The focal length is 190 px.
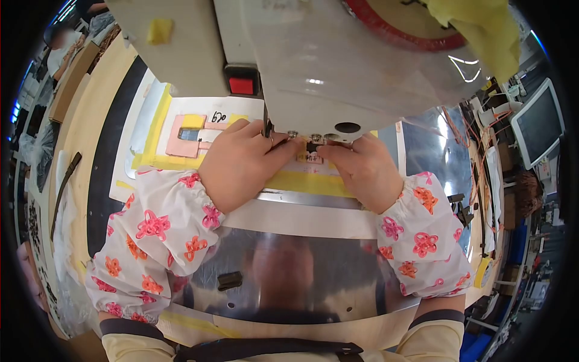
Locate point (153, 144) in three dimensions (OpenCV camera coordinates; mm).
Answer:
(-193, -47, 208)

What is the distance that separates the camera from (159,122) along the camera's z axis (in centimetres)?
21.2

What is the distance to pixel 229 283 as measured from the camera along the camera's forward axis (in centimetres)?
18.6

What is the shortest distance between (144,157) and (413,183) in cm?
34.5

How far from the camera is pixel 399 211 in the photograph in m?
0.16

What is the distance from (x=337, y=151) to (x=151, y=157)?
24.3 centimetres

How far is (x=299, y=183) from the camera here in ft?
0.72

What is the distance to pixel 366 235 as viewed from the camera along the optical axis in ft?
0.71

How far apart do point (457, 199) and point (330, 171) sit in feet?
0.90

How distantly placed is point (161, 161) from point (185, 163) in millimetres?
41

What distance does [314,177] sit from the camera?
0.22 m

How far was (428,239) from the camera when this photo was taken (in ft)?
0.51

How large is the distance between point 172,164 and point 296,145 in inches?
6.38

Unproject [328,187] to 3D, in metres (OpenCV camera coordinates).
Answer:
(0.047, 0.011, 0.220)

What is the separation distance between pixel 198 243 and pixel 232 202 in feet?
0.17

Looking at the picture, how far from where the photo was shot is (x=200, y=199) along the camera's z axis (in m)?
0.15

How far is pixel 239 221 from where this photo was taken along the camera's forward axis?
207mm

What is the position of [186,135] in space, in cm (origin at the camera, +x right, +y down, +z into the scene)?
(-13.8, -5.6, 21.4)
